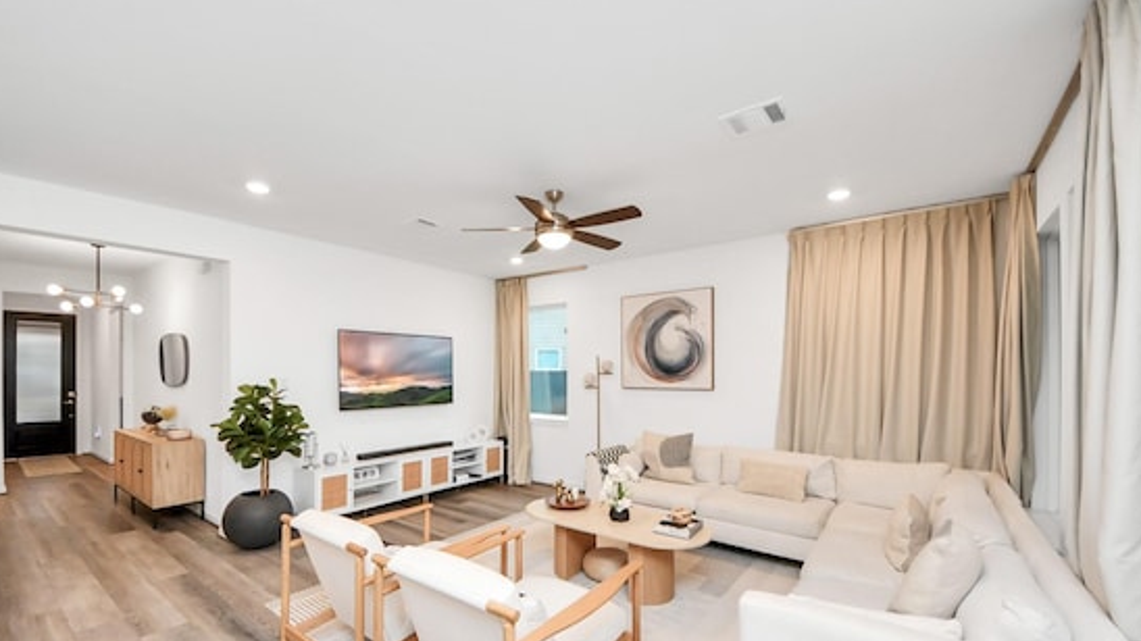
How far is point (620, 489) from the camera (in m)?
3.12
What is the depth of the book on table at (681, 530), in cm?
293.6
